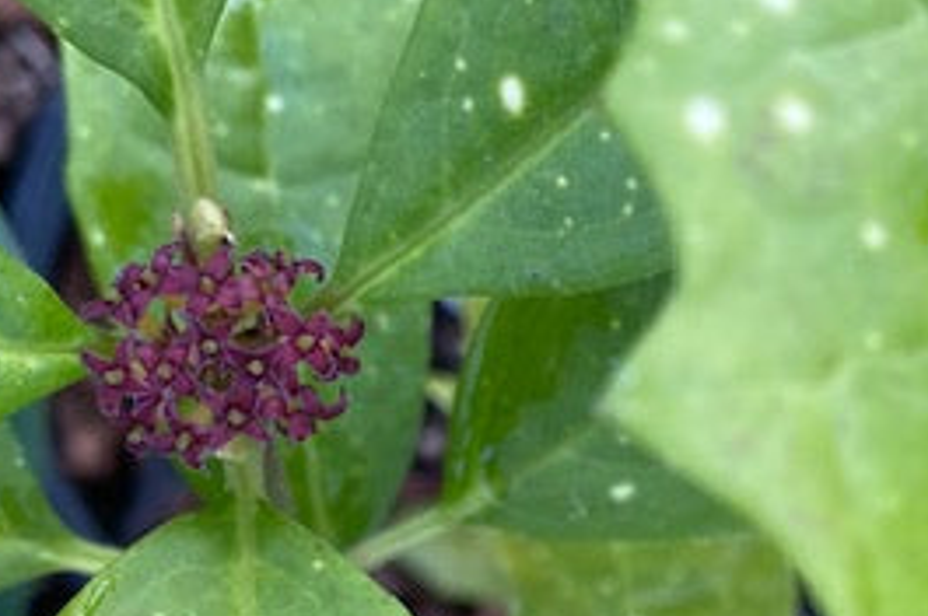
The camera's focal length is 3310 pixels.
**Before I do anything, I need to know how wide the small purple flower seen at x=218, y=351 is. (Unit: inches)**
approximately 1.1 in

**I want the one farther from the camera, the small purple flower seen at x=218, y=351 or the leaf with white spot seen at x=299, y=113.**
the leaf with white spot

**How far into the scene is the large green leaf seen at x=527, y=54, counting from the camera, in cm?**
approximately 32.7 cm

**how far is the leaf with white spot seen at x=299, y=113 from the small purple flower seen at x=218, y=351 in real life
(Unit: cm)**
approximately 8.7 cm

